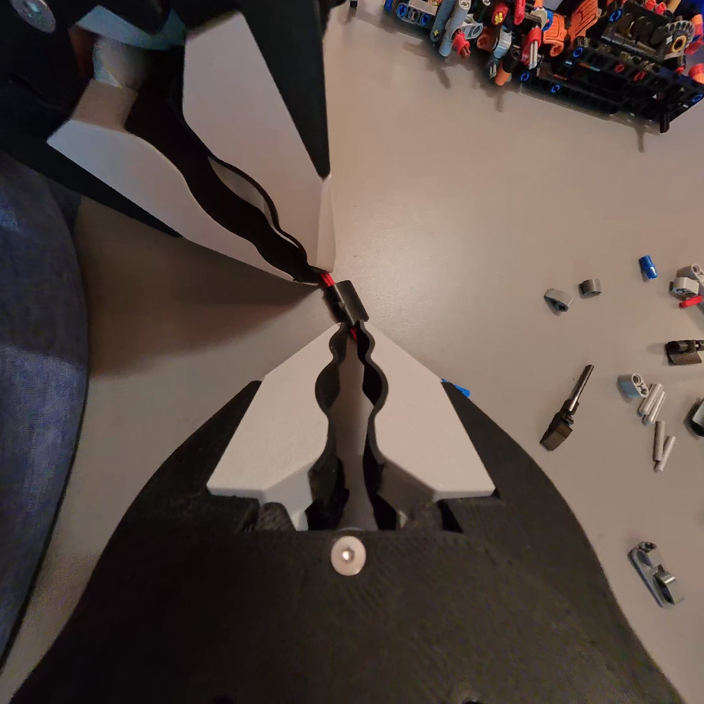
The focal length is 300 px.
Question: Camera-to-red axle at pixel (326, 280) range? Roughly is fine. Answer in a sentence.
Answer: The distance from the camera to the red axle at pixel (326, 280) comes out to 154 millimetres.

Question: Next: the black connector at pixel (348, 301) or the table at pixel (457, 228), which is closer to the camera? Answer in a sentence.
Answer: From the camera's viewpoint, the closer of the black connector at pixel (348, 301) and the table at pixel (457, 228) is the black connector.

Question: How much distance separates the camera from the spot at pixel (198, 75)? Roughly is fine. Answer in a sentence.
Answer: The camera sees the spot at pixel (198, 75) at a depth of 65 millimetres.

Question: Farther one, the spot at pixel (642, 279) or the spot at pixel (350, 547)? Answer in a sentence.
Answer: Comparing how far the spot at pixel (642, 279) and the spot at pixel (350, 547) are from the camera, the farther is the spot at pixel (642, 279).

